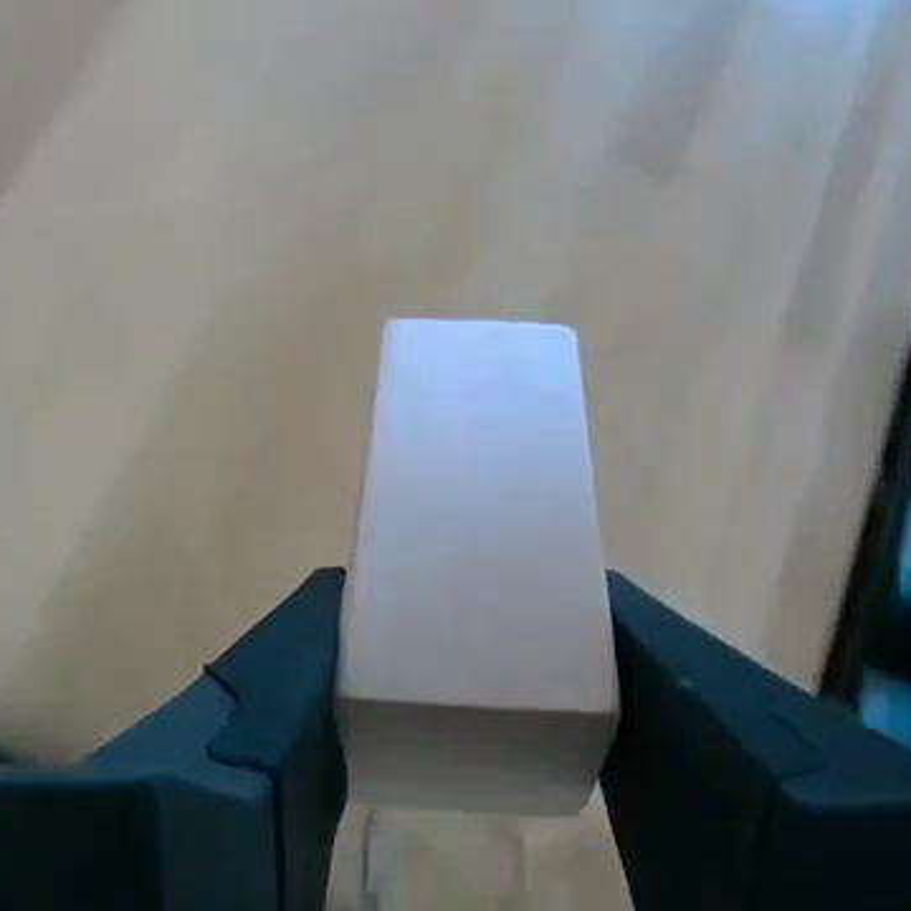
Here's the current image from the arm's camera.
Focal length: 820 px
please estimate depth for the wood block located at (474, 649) About 8 cm
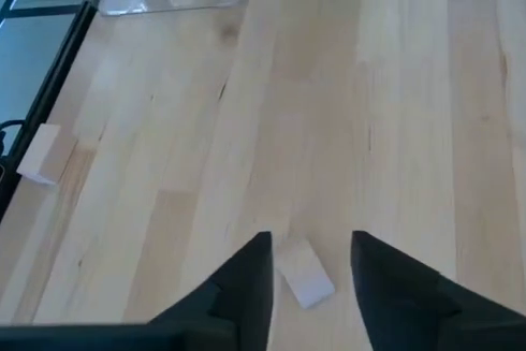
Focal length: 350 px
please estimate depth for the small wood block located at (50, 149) About 39 cm
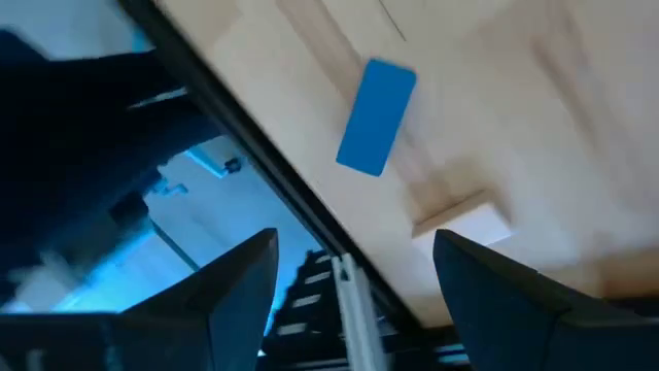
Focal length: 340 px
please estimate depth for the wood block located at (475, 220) About 23 cm
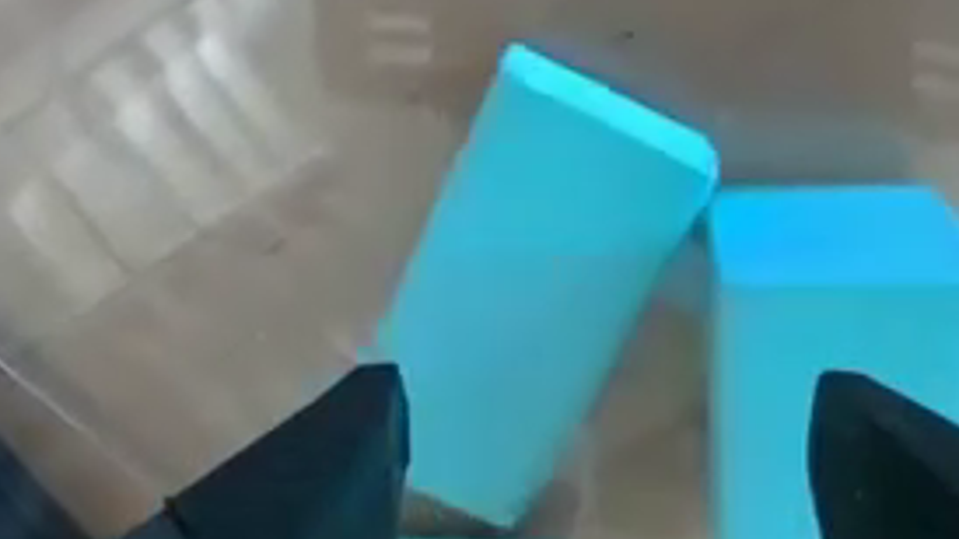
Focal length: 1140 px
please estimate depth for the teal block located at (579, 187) About 14 cm
